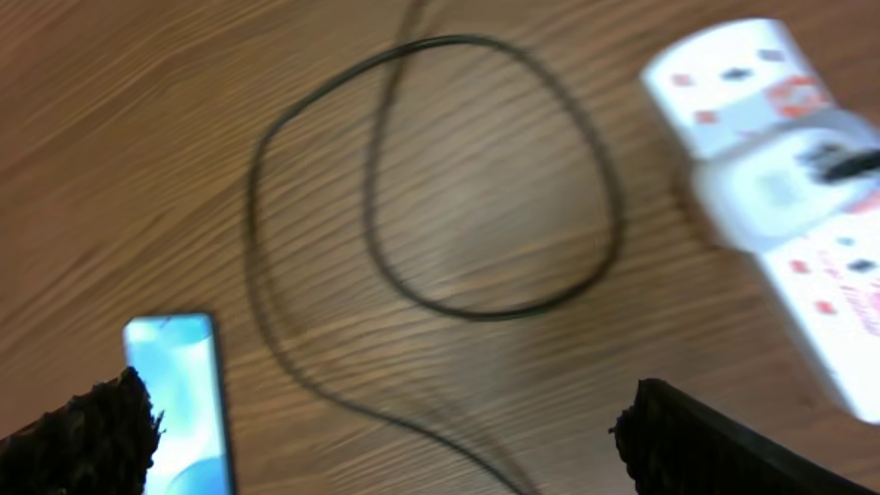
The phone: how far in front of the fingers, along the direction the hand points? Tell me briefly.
Estimated 8.1 in.
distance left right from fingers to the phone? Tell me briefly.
Estimate: 6.5 in to the left.
